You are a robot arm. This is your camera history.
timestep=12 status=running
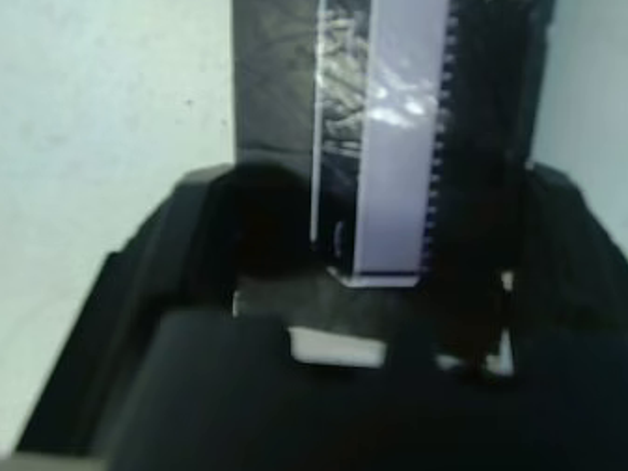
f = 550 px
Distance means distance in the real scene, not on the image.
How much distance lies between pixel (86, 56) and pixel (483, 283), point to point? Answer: 11.7 centimetres.
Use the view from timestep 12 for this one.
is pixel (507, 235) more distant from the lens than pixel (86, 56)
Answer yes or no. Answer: No.
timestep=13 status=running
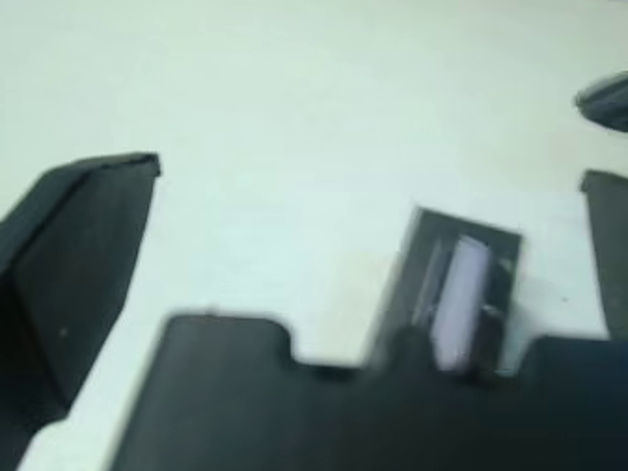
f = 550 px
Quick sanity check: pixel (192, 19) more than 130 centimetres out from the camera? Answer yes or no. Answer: No.
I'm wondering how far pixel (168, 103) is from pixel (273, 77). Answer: 9.8 centimetres.
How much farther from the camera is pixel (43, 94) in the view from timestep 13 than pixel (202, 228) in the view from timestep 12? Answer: 38.4 centimetres.
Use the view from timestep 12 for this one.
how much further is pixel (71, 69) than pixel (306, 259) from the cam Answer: 4.2 centimetres.
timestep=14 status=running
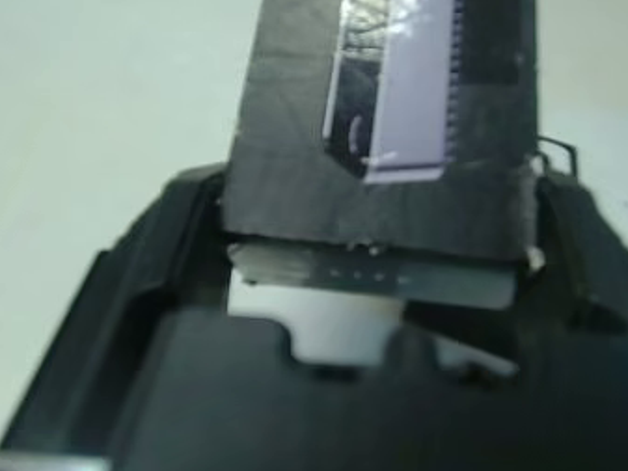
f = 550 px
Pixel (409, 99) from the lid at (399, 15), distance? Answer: 1.9 centimetres.
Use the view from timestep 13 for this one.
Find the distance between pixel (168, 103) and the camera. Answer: 46.5 centimetres.
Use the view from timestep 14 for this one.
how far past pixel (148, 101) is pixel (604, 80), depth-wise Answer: 10.4 centimetres.
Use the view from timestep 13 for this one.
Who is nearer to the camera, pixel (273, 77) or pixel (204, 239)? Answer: Pixel (204, 239).
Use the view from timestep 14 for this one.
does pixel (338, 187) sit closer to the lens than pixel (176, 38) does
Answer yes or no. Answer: Yes.
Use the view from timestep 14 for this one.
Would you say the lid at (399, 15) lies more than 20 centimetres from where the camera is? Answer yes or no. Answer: No.
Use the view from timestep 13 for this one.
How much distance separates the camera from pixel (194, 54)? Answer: 54.2 centimetres.
